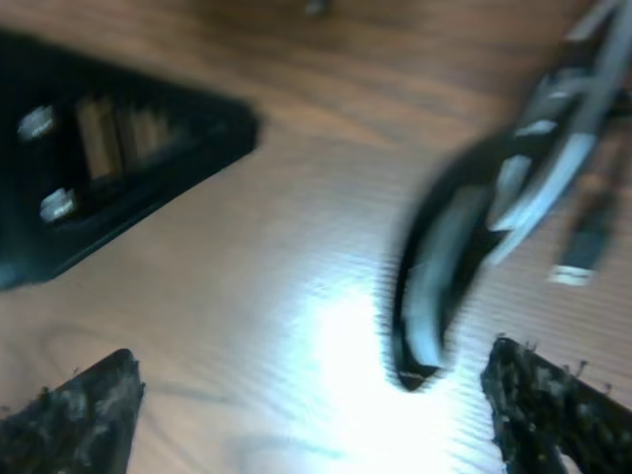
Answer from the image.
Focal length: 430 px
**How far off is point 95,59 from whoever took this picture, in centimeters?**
10.4

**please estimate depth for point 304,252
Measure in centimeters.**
24.6

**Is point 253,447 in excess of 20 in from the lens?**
no

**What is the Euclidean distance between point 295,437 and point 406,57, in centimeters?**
23.0

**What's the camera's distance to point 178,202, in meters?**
0.277

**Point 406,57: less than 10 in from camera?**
yes

